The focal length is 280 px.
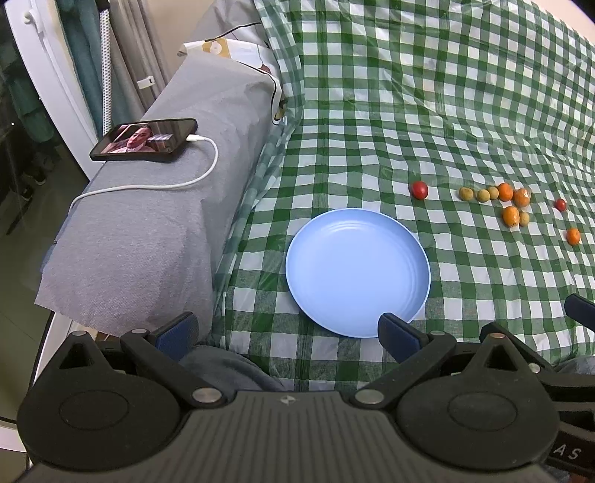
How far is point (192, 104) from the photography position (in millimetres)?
365

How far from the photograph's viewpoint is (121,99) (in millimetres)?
631

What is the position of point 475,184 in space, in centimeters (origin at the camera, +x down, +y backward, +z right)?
(-12.5, -45.5, 37.4)

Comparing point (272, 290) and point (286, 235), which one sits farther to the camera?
point (286, 235)

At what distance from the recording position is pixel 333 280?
36.5 centimetres

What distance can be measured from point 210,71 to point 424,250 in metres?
0.470

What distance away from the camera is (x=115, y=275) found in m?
0.225

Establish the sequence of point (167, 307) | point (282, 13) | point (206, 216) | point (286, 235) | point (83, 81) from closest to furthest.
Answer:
point (167, 307) < point (206, 216) < point (286, 235) < point (282, 13) < point (83, 81)

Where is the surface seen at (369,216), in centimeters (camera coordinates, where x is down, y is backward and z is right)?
(-4.7, -40.4, 12.0)

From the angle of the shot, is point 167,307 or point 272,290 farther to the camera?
point 272,290

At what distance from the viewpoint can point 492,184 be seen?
0.452m

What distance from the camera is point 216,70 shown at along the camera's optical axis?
0.413 m

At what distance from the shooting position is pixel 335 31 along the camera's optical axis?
0.481 m

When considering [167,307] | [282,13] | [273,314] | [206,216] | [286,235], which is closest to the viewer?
[167,307]

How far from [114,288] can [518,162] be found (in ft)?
2.667

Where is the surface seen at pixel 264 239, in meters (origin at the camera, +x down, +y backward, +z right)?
(-0.011, -0.399, -0.036)

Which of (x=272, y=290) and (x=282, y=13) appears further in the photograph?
(x=282, y=13)

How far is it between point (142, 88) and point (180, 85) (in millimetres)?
397

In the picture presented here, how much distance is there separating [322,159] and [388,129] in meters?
0.197

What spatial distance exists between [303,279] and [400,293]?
5.19 inches

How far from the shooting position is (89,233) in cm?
23.6

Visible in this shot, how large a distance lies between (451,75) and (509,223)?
1.285 feet

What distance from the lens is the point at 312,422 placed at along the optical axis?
0.166 ft
